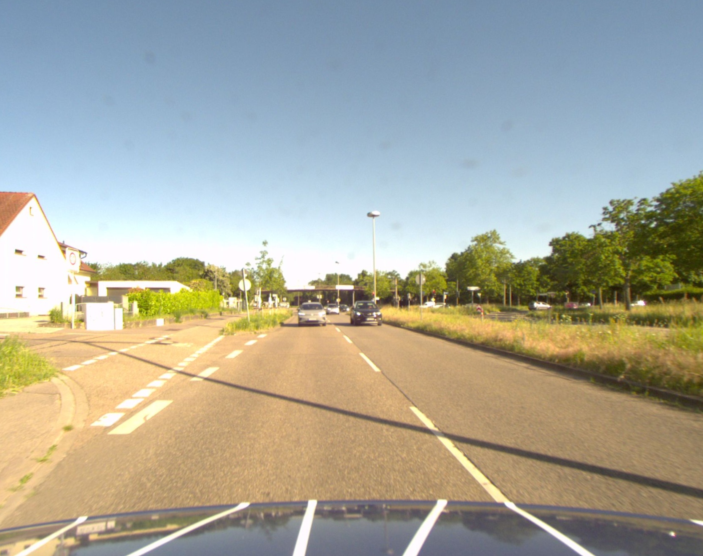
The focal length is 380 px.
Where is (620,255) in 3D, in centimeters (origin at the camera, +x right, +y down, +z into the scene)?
(2668, -197, 4187)

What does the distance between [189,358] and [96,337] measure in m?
6.33

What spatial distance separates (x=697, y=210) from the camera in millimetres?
30405

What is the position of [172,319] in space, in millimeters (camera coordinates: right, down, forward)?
(-11103, 2588, 22437)

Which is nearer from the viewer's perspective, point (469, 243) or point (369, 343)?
point (369, 343)

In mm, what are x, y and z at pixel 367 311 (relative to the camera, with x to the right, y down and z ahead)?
(927, 2324, 26083)

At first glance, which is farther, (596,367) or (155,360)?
(155,360)

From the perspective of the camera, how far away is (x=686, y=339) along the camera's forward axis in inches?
291

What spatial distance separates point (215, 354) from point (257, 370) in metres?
2.78

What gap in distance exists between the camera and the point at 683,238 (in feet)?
97.5

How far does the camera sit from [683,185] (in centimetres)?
3048

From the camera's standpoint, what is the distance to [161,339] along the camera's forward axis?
550 inches

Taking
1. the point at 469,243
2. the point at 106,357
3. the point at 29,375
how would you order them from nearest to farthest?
the point at 29,375 → the point at 106,357 → the point at 469,243

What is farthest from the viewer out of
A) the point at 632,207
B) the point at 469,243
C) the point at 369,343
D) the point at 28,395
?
the point at 469,243

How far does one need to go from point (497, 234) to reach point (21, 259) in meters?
63.9

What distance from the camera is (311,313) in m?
24.6

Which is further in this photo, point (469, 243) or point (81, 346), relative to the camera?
point (469, 243)

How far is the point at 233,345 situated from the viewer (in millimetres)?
13220

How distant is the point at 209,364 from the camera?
9.50 m

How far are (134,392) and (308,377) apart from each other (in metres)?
3.43

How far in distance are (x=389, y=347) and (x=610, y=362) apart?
6.66 metres

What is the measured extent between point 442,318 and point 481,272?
159 feet

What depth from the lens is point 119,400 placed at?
583 centimetres
